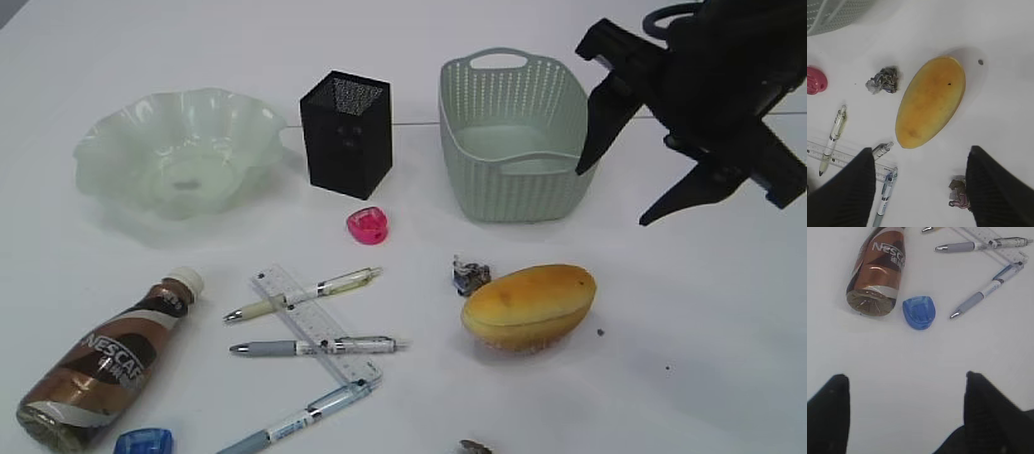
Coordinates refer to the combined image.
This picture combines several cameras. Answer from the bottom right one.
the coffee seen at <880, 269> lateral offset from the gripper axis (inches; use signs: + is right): -1.1
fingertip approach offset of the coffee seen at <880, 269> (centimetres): 25.6
